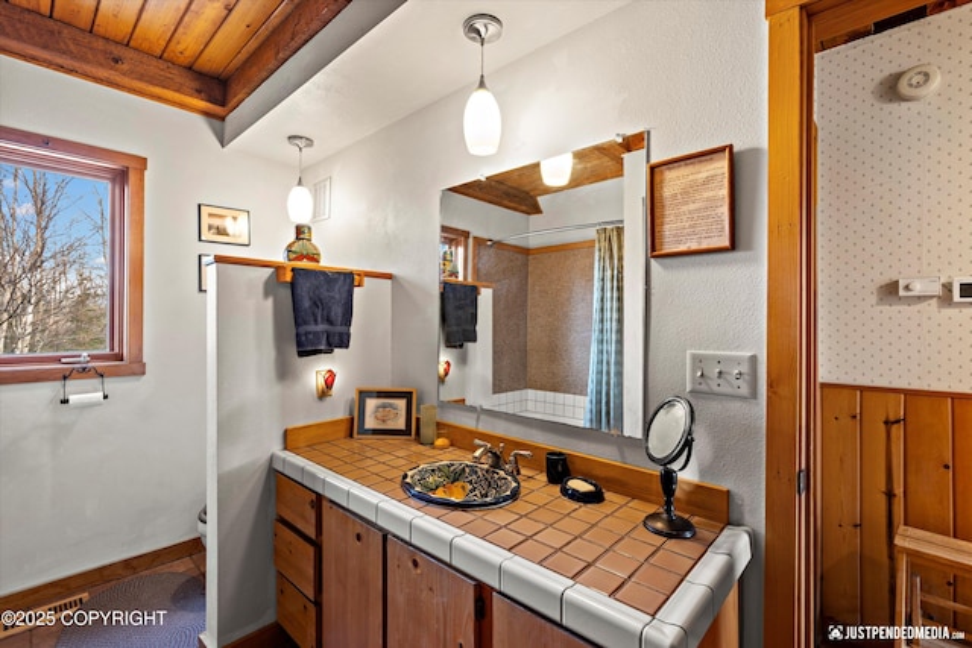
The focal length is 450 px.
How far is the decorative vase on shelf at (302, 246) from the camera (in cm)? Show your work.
Opposite edges: (302, 224), (302, 262)
True size ≈ 17.8 cm
Size in the image = 262 − 224 = 38 px
Distance = focal length × true size / size in the image = 450 × 17.8 / 38 = 210.8 cm
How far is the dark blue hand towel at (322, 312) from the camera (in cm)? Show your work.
Opposite edges: (322, 270), (322, 354)
True size ≈ 35.0 cm
Size in the image = 354 − 270 = 84 px
Distance = focal length × true size / size in the image = 450 × 35.0 / 84 = 187.5 cm
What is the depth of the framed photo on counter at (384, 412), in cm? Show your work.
Opposite edges: (353, 412), (415, 412)
True size ≈ 28.0 cm
Size in the image = 415 − 353 = 62 px
Distance = focal length × true size / size in the image = 450 × 28.0 / 62 = 203.2 cm
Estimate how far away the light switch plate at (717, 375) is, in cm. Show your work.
Opposite edges: (686, 373), (757, 376)
True size ≈ 19.1 cm
Size in the image = √((757 − 686)² + (376 − 373)²) = 71 px
Distance = focal length × true size / size in the image = 450 × 19.1 / 71 = 121.1 cm
